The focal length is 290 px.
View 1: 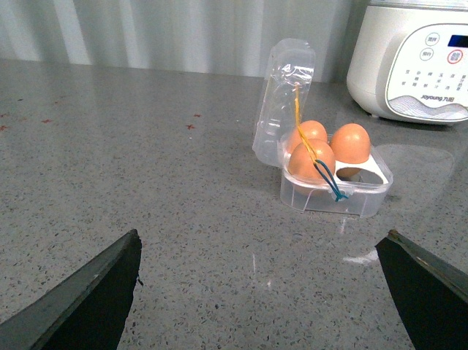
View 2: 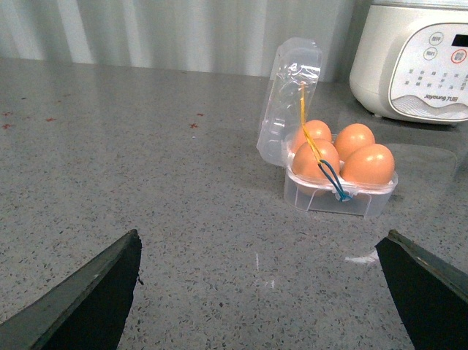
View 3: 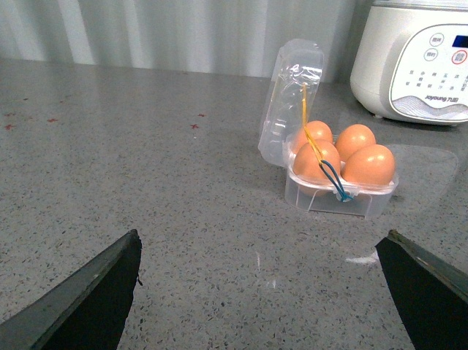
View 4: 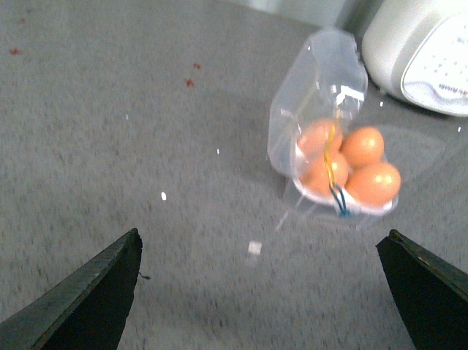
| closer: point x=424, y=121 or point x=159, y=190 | point x=159, y=190 |
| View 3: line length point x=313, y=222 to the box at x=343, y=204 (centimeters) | 3.3 |
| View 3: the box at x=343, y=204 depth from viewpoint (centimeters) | 26.3 |
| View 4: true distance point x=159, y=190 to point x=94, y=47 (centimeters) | 25.4 |
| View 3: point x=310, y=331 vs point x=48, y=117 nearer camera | point x=310, y=331 |
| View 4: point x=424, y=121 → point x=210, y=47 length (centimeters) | 35.2 |
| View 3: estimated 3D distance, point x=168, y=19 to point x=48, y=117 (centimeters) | 39.7 |
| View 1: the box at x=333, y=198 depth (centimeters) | 25.2 |
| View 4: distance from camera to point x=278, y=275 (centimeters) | 23.0 |
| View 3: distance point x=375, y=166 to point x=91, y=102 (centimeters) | 45.5 |
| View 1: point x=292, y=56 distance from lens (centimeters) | 21.2 |
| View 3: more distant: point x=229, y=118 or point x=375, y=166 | point x=229, y=118 |
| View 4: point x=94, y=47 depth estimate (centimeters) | 38.4 |
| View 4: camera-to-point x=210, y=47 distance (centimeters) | 45.2 |
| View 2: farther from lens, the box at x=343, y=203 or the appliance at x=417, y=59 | appliance |
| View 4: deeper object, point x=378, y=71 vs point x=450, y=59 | point x=378, y=71 |
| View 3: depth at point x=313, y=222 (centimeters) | 26.0 |
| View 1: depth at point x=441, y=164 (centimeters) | 37.2 |
